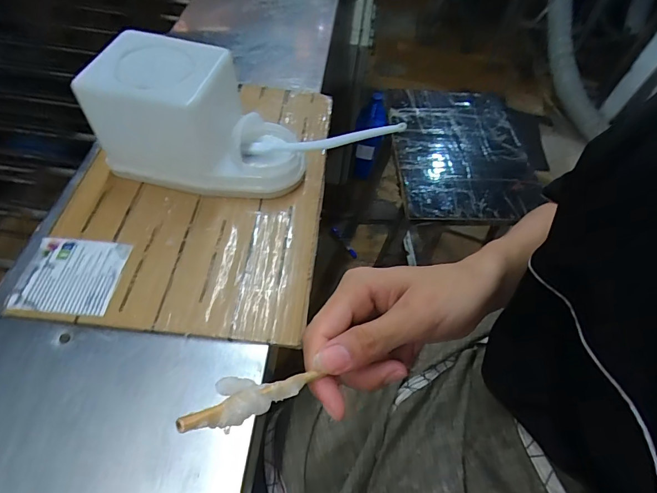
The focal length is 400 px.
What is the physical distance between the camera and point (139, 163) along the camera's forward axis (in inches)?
15.07

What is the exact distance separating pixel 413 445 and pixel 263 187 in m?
0.31

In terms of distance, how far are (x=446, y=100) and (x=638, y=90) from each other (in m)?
1.36

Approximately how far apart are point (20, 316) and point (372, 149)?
4.177ft

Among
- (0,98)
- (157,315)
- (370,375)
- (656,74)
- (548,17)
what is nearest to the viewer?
(370,375)

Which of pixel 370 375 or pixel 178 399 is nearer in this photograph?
pixel 370 375

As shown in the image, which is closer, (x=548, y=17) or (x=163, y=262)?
(x=163, y=262)

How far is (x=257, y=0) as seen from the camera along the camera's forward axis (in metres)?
0.67

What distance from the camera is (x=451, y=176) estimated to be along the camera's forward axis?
2.755 feet

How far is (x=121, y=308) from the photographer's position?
328 mm

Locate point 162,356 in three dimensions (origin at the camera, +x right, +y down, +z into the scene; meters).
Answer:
(-0.132, 0.088, 0.315)

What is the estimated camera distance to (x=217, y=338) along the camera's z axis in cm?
32.2

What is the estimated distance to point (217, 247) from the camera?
0.37 meters

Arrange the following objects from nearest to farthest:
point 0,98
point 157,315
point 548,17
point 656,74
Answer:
point 157,315 < point 0,98 < point 656,74 < point 548,17

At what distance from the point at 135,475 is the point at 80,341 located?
0.386 ft

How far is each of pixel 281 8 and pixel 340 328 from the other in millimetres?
638

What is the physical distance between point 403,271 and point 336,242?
1168 millimetres

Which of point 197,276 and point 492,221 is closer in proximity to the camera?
point 197,276

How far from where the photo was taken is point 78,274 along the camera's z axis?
34.0cm

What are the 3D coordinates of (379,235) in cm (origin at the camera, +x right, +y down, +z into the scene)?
(18.5, -4.2, 143.8)

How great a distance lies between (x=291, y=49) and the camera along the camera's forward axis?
23.18 inches

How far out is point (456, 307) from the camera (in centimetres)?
21.9

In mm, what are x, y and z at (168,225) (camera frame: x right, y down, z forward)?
(-153, -20, 377)
